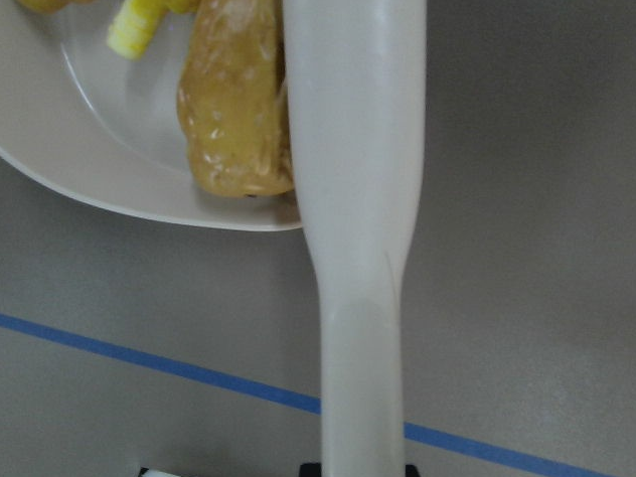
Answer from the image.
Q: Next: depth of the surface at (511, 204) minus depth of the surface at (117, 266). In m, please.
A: -0.066 metres
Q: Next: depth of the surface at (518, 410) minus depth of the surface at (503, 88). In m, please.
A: 0.039 metres
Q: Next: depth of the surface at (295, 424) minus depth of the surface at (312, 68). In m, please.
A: 0.148 metres
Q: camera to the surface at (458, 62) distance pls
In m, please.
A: 0.195 metres
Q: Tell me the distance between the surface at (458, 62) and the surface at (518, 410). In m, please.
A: 0.169 metres
